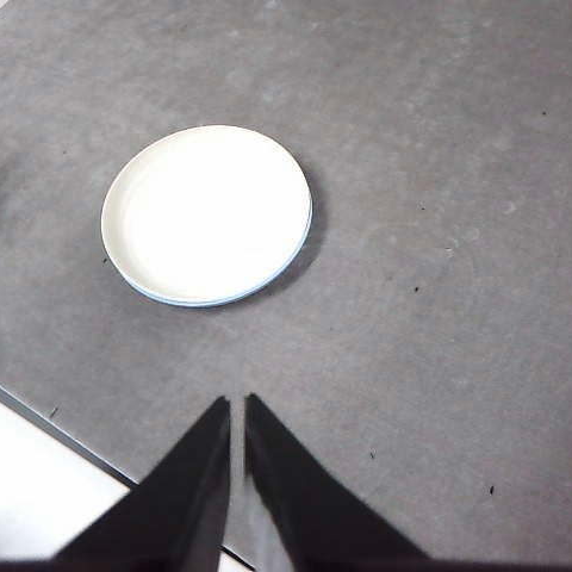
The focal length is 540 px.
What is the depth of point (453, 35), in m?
0.616
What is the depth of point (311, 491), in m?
0.081
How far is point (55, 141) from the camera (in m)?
0.651
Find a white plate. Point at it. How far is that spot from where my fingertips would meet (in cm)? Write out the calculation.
Where the fingertips would meet: pixel (239, 413), depth ~ 12.3 cm
White plate: pixel (207, 213), depth ~ 53.7 cm
Forward = object depth - fingertip depth = 53.7 - 12.3 = 41.4 cm
Right of the fingertips ~ -2.8 cm
Down from the fingertips ~ -10.0 cm
Straight-line distance = sqrt(forward**2 + right**2 + down**2) = sqrt(41.4**2 + (-2.8)**2 + (-10.0)**2) = 42.7 cm
